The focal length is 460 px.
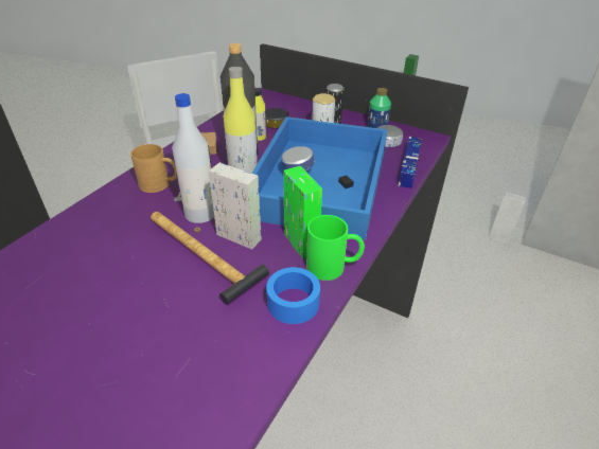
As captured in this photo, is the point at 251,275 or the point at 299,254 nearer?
the point at 251,275

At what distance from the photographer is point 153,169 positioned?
3.722 ft

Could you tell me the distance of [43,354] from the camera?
80.1 cm

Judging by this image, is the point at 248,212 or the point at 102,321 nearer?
the point at 102,321

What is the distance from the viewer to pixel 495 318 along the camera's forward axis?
6.698ft

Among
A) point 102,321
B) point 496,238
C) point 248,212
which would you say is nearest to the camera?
point 102,321

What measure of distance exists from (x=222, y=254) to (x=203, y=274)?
0.07 metres

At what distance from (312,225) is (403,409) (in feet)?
3.60

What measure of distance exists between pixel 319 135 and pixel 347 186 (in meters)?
0.24

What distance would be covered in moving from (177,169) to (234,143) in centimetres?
17.7

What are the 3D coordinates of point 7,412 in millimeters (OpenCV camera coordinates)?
(-459, 296, 719)

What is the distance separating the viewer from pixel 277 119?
56.14 inches

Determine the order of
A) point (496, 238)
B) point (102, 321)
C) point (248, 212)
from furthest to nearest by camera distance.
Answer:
point (496, 238) > point (248, 212) > point (102, 321)

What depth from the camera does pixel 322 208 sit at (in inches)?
40.05

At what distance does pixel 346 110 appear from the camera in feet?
5.10

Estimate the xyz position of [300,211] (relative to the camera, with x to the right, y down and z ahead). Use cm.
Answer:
(0.2, -2.7, 92.3)

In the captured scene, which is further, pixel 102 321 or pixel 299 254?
pixel 299 254

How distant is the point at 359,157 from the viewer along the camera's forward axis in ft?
4.32

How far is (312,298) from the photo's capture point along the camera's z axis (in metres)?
0.84

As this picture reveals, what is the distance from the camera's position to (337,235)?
957 mm

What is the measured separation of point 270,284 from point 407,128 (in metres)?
0.83

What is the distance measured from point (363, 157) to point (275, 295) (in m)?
0.61

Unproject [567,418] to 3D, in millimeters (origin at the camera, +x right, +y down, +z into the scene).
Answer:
(988, 717, 1687)
